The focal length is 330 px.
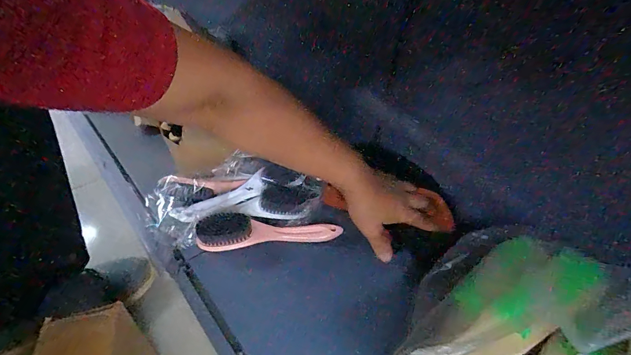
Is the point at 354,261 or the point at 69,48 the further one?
the point at 354,261

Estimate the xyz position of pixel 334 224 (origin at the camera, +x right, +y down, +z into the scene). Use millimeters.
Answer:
(27, 67, 480)

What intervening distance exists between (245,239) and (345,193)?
150 mm

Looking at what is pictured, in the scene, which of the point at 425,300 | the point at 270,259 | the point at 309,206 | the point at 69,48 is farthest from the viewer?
the point at 309,206

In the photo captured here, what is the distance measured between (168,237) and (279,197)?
15.9 cm

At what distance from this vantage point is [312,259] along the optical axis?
0.450 meters

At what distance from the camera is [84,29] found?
1.065ft

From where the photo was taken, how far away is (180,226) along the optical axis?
0.445m

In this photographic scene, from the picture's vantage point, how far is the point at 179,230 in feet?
1.450

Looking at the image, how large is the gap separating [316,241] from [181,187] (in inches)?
8.04

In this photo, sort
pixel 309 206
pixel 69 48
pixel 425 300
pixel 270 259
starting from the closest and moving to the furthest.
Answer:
pixel 69 48, pixel 425 300, pixel 270 259, pixel 309 206

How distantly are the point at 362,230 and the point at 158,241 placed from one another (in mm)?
268

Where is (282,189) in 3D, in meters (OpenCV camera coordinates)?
(-0.050, 0.018, 0.499)

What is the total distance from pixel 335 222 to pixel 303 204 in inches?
2.12

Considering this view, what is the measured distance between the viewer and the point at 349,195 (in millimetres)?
410

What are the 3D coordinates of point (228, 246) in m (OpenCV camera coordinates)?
(-0.115, 0.091, 0.440)

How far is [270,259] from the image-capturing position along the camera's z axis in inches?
17.48

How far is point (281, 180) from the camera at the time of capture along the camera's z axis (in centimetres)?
50.1

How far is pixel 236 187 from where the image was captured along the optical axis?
1.633ft

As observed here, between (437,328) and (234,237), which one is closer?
(437,328)

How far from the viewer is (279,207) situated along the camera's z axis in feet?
1.607

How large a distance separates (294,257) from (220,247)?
98 mm
